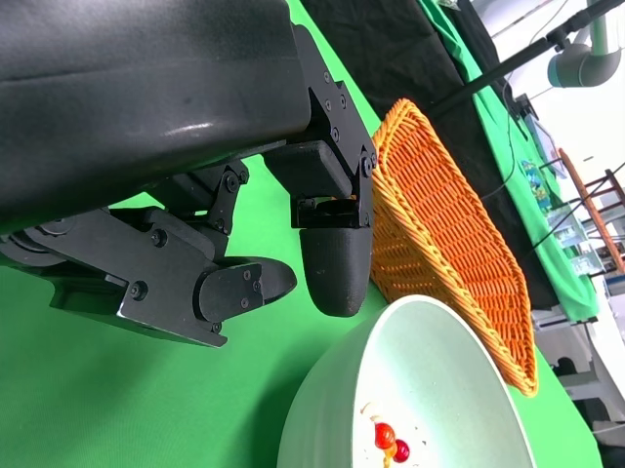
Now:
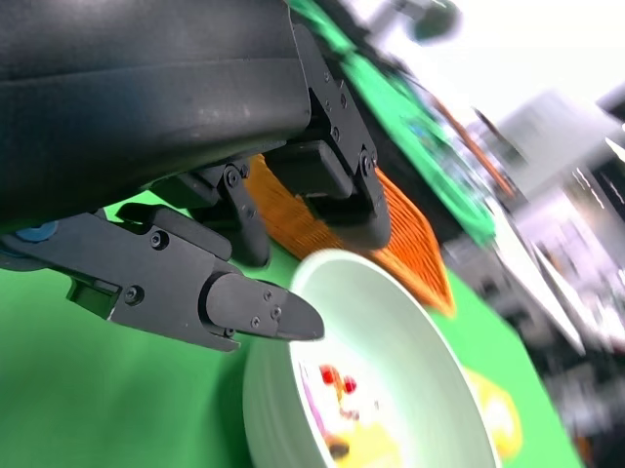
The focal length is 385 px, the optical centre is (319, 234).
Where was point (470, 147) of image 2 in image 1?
[590, 211]
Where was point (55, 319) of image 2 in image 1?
hidden
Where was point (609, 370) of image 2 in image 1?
out of view
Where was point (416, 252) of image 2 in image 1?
[505, 313]
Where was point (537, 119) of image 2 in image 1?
out of view
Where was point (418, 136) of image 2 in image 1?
[533, 187]
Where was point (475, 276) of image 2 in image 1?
[552, 351]
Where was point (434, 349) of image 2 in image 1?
[505, 436]
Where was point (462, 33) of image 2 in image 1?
[612, 86]
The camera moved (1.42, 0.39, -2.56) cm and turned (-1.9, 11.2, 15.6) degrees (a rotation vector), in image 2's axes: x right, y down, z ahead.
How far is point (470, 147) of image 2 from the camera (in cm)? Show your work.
Same point in image 1: (590, 211)
Lens distortion: small
Corrected for the turn = (590, 211) rotated by (1.9, -11.2, -15.6) degrees = (476, 146)
Disparity in x = 476 - 470 = 6 px, too small to triangulate
Depth by eye ~ 103.7 cm
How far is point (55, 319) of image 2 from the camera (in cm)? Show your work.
Same point in image 1: hidden, so can't triangulate
Depth by eye ~ 20.4 cm
